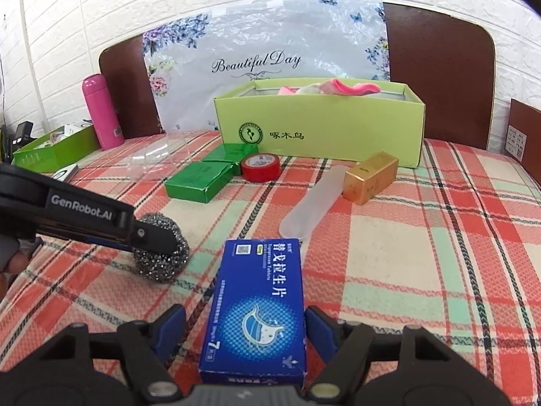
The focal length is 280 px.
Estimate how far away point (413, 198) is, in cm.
25.8
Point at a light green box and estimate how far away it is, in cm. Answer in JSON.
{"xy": [299, 125], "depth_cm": 32.8}
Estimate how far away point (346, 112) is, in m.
0.291
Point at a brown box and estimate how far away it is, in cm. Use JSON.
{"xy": [374, 174], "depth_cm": 25.0}
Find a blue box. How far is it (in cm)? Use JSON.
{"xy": [253, 343], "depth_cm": 11.3}
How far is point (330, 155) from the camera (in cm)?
33.9
